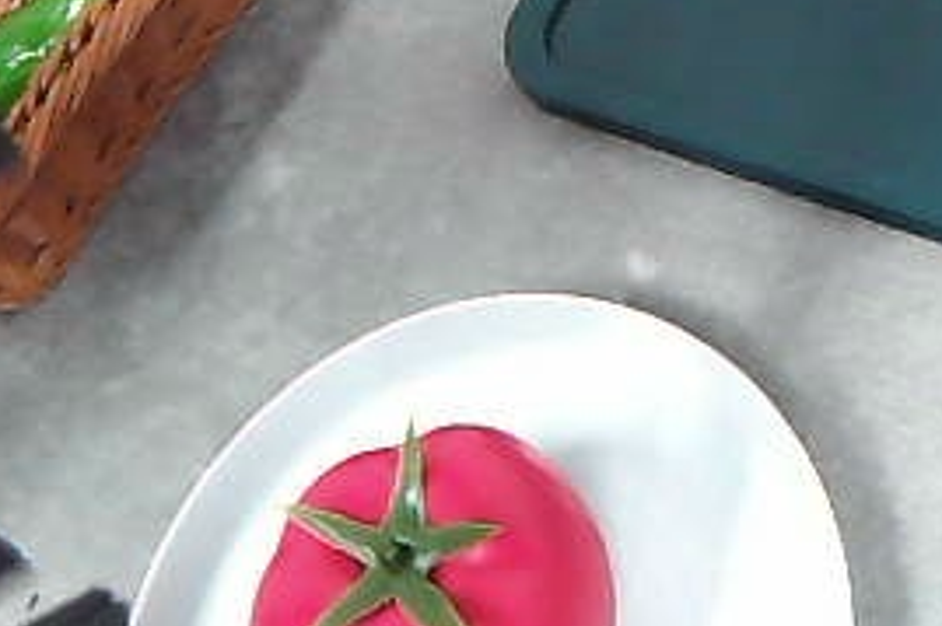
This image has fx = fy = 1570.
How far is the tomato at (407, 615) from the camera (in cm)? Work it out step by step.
True span ≈ 7.7 cm
Edges: (253, 615), (611, 615)
Span in pixels = 611 - 253 = 358 px
Depth = focal length * true span / span in pixels = 1570 * 7.7 / 358 = 33.8 cm
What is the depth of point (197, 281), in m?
0.464
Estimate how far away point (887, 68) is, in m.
0.426
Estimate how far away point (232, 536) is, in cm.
40.9
